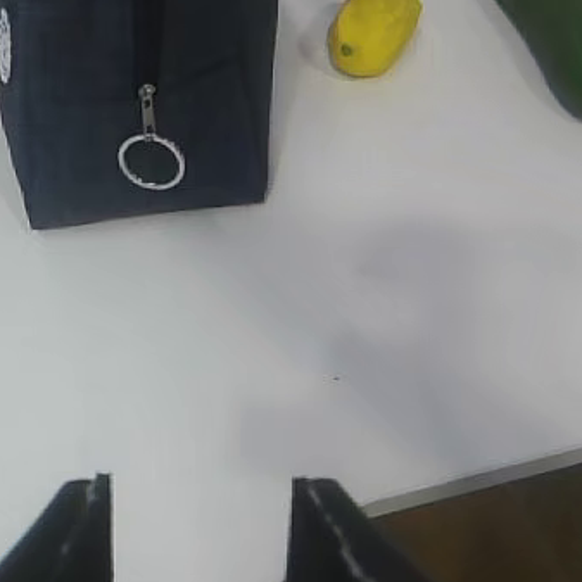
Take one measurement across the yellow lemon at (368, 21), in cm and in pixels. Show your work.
True span ≈ 4.2 cm
Opposite edges: (342, 5), (405, 44)
Span in the image = √((405 - 342)² + (44 - 5)²) = 74 px
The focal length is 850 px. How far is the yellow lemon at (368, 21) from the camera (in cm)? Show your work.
Distance from the camera = focal length × true span / span in the image = 850 × 4.2 / 74 = 48.2 cm
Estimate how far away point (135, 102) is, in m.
0.357
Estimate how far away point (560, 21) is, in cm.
47.7
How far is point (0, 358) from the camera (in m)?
0.390
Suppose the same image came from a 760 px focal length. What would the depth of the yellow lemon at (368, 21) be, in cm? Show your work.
Distance from the camera = focal length × true span / span in the image = 760 × 4.2 / 74 = 43.1 cm
